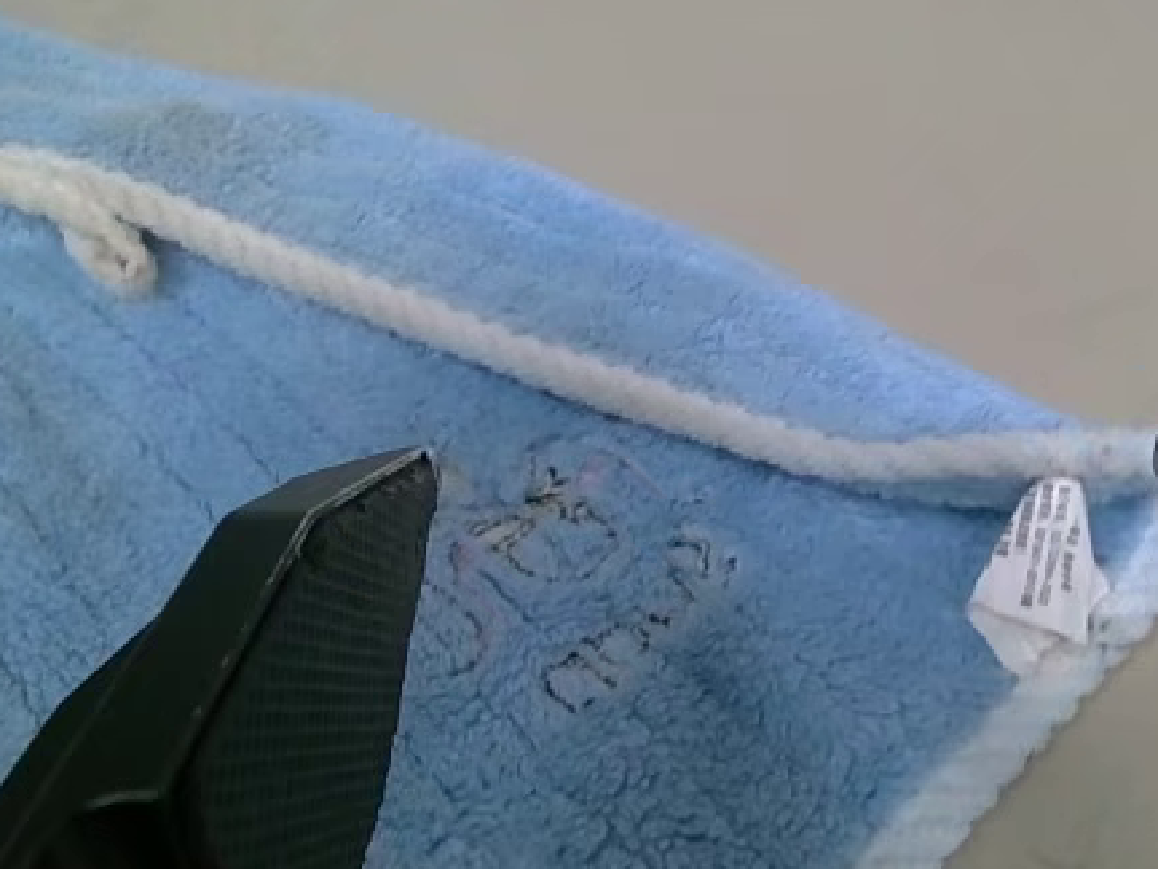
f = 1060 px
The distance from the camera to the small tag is 0.15m.
